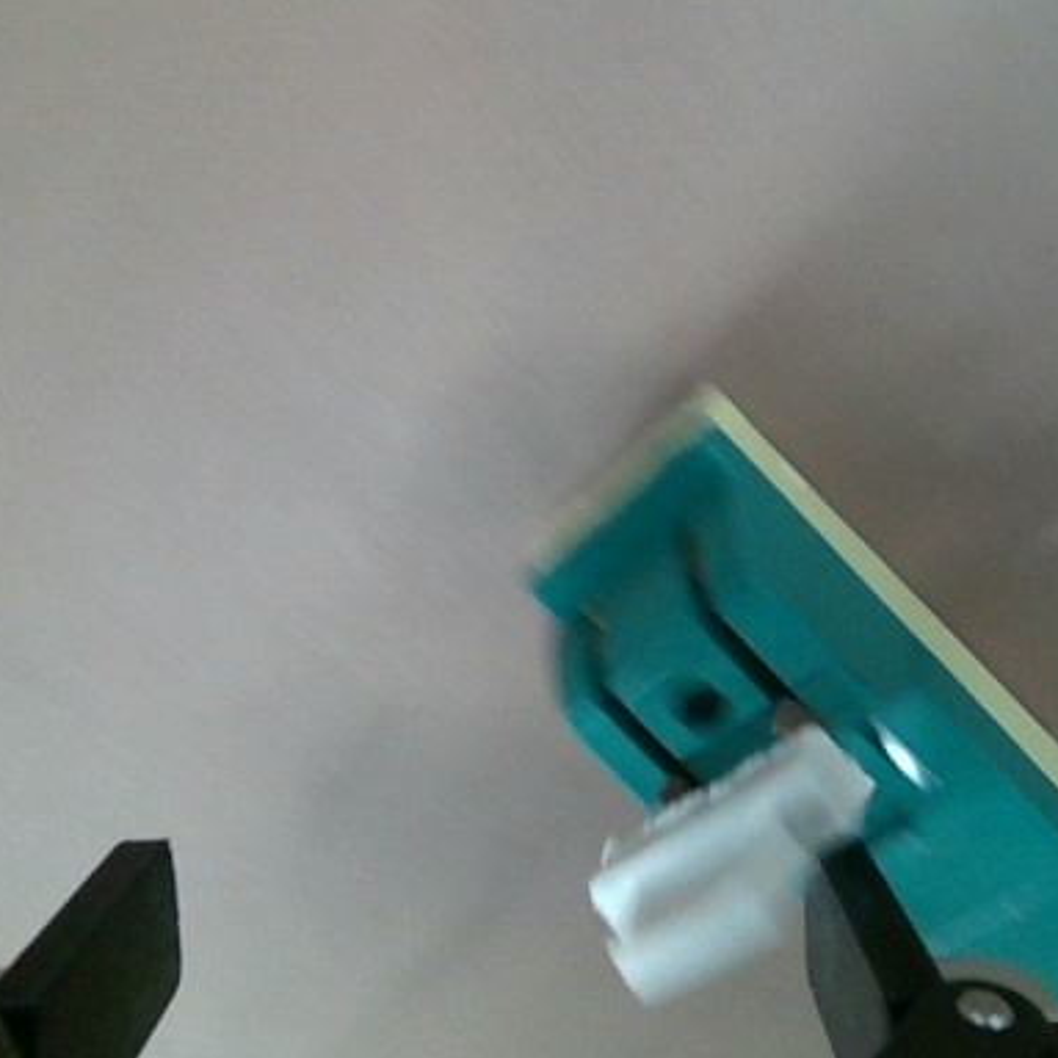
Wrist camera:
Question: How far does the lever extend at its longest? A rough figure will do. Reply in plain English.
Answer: Approximately 0.05 meters.

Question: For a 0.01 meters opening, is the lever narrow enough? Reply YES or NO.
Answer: NO

